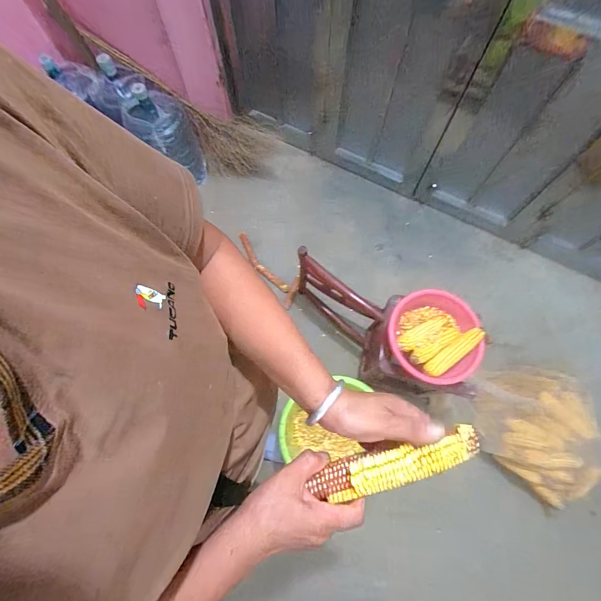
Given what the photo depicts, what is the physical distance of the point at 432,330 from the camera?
3.232 ft

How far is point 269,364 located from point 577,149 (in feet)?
5.103

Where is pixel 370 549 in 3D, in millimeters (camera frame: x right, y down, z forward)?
(282, 1000, 1295)

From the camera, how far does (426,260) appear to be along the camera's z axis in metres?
1.614

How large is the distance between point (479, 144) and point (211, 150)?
1239mm

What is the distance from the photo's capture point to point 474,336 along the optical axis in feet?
3.097

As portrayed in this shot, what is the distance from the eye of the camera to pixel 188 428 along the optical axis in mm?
238

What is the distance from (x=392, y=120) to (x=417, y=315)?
1014 millimetres

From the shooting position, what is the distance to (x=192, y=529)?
0.806 ft

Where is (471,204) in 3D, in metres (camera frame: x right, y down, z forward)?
(0.839, -0.470, 1.586)

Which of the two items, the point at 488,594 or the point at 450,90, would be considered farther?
the point at 450,90

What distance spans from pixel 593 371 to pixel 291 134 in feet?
5.862

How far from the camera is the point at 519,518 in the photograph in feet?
4.333

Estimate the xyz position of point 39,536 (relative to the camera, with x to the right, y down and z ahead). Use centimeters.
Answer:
(-12.6, 11.4, 15.5)

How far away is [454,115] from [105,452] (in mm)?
1767

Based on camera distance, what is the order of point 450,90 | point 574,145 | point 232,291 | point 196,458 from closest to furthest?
point 196,458 < point 232,291 < point 574,145 < point 450,90

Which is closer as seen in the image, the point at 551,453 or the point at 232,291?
the point at 232,291

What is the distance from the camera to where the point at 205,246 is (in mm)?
344

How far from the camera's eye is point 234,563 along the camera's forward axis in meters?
0.295

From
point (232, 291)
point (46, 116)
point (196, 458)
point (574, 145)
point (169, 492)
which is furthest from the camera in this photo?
point (574, 145)

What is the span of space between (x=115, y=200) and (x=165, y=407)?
0.139m

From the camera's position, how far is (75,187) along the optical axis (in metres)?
0.186

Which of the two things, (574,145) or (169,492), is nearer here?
(169,492)
